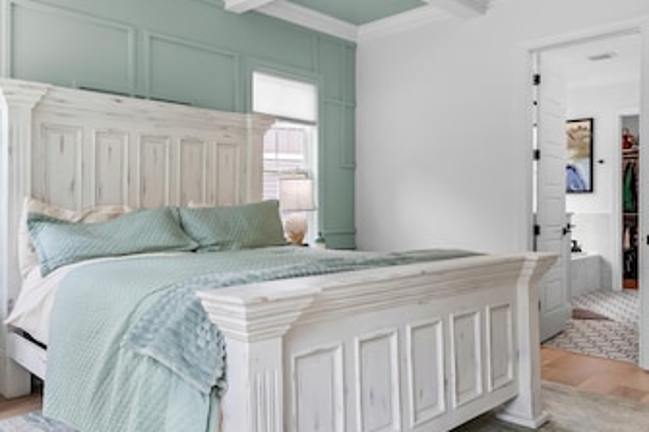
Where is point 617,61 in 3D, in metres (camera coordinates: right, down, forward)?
(3.14, -1.70, 6.76)

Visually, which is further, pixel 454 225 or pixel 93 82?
pixel 454 225

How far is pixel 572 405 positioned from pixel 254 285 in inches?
92.5

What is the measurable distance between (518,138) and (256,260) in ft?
9.55

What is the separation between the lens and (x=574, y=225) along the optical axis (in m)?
8.07

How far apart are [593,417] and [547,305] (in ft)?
6.04

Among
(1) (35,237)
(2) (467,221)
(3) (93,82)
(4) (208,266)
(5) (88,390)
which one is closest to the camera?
(5) (88,390)

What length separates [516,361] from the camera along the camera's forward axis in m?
2.93

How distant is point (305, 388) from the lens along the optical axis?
5.85 ft

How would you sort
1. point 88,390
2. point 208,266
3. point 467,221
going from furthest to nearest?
point 467,221 > point 208,266 > point 88,390

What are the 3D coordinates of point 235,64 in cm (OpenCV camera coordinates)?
(-74, -122, 454)

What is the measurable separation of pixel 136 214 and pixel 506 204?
300cm

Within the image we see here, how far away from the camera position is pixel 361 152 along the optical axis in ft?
18.8

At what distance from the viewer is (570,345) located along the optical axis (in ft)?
15.6

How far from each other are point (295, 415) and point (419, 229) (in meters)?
3.74

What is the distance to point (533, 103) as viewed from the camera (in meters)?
4.75

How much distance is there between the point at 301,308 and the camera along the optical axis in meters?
1.64

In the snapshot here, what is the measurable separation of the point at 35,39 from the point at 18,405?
7.12ft

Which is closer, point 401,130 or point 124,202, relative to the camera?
point 124,202

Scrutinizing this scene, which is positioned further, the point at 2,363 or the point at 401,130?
the point at 401,130

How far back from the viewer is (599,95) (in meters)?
7.89

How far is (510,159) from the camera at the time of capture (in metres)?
4.81

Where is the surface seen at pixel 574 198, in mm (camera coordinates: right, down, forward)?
(3234, -233, 8100)
